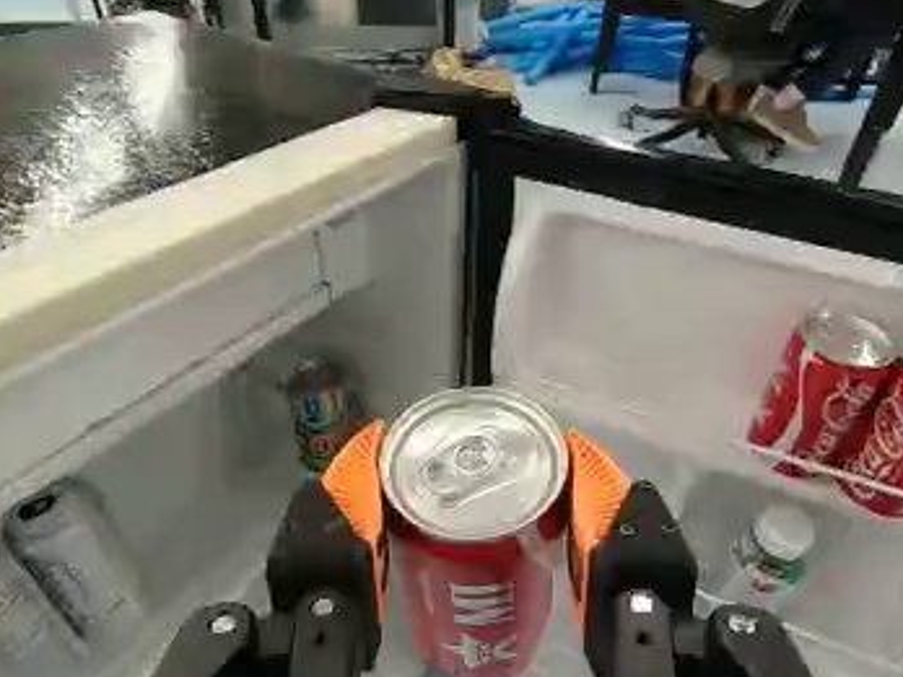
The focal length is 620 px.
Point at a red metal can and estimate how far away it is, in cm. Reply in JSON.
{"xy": [831, 372], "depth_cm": 35.8}
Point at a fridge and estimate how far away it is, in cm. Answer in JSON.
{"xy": [450, 242], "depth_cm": 48.2}
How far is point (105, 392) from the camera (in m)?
0.342
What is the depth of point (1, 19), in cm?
352.5
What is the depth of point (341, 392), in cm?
62.3
